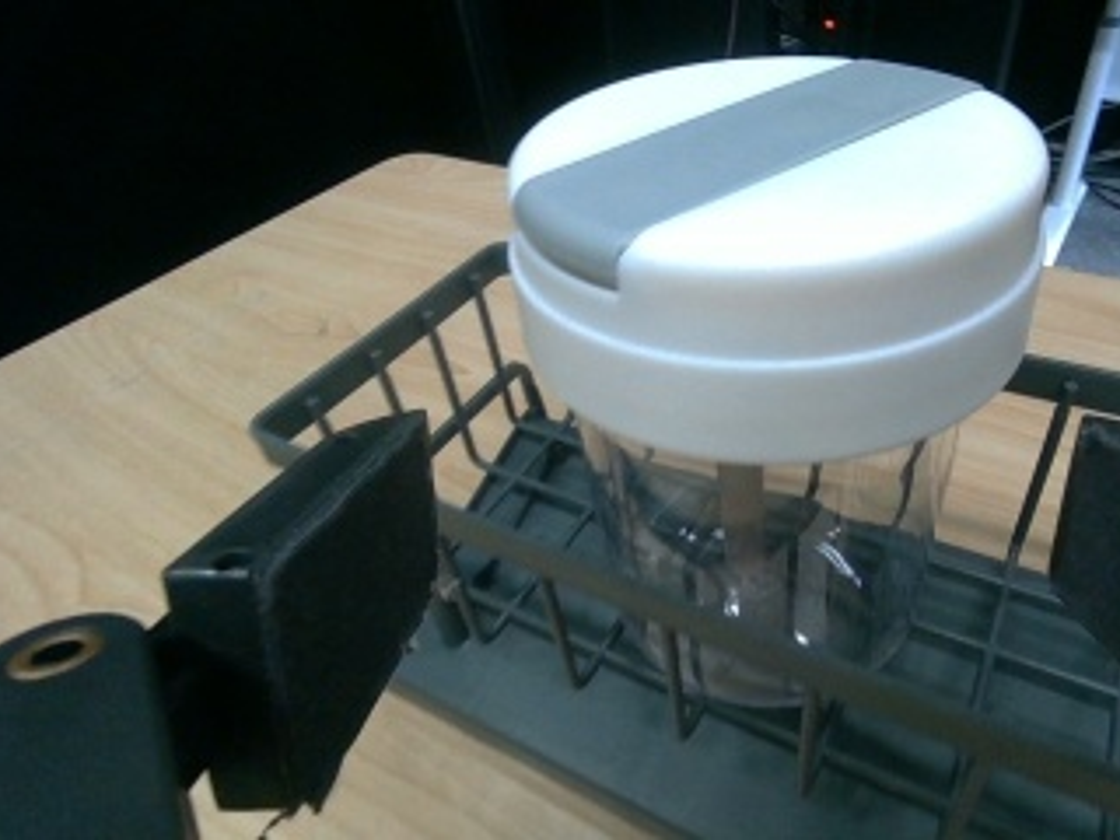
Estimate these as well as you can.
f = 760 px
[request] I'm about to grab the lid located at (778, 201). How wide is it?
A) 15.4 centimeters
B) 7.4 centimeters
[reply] B)
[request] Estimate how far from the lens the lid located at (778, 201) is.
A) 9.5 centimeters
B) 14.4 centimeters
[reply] A)
